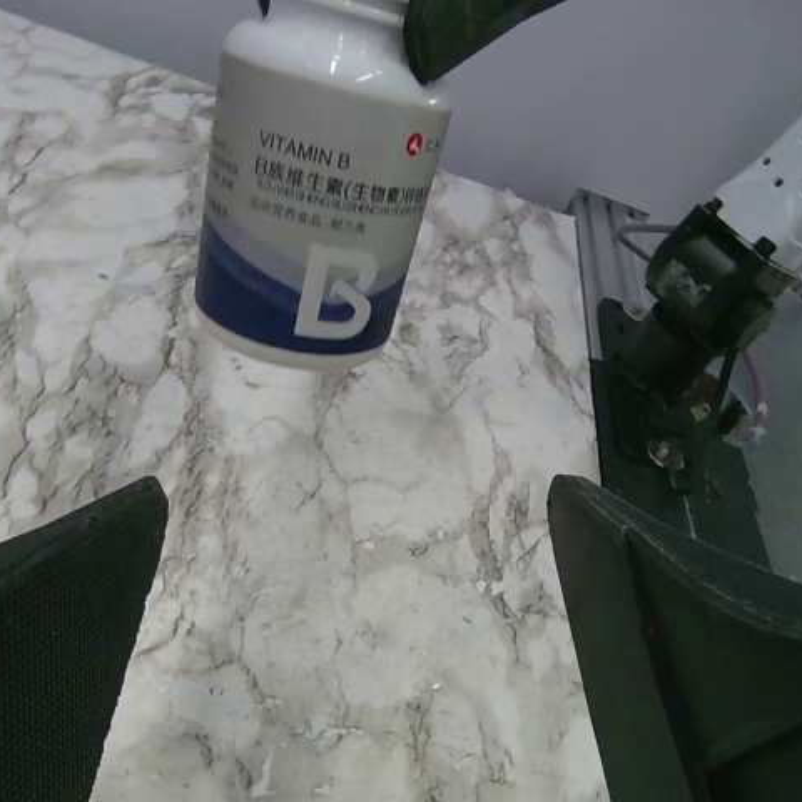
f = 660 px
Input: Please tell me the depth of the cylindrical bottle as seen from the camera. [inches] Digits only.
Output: 5.0
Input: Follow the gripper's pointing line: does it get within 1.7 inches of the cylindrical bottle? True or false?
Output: false
